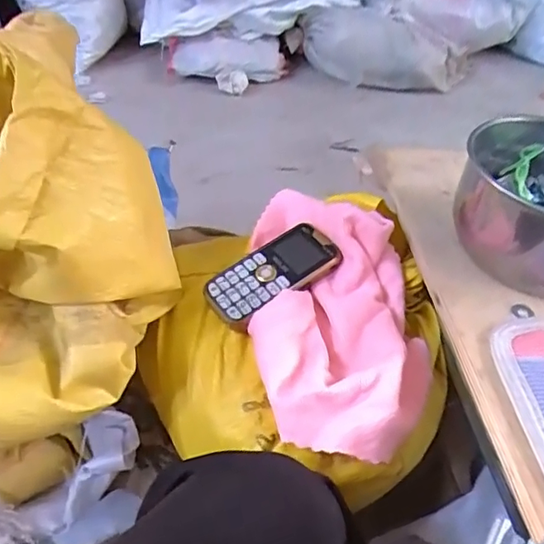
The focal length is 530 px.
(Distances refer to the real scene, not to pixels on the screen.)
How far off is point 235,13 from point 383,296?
6.587 feet

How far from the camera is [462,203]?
0.480 meters

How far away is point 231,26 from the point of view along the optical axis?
2.247 meters

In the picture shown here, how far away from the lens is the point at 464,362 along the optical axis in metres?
0.398

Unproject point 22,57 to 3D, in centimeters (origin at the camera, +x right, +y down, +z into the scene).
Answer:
(-18.8, -16.2, 40.4)

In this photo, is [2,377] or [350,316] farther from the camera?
[350,316]

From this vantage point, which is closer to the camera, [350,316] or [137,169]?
[137,169]

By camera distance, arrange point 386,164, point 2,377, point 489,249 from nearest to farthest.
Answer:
point 2,377
point 489,249
point 386,164

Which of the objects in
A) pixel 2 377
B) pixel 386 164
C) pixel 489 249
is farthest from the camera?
pixel 386 164

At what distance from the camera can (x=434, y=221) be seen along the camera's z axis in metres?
0.517

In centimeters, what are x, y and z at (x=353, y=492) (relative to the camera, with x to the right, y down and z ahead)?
(6.6, 17.9, 43.5)

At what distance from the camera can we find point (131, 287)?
0.432 metres

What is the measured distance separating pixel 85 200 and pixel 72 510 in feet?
0.946

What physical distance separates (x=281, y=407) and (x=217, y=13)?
208.9cm

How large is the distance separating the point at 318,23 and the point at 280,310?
2243 millimetres

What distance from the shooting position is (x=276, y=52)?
2480mm

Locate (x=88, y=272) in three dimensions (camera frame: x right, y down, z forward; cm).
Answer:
(-13.9, 0.0, 40.5)

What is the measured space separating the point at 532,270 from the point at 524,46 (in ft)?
7.985

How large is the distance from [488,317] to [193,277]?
0.267 metres

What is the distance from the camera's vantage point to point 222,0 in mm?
2065

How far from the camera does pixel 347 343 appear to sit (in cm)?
46.7

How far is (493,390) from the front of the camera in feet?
1.217

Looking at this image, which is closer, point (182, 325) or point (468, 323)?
point (468, 323)
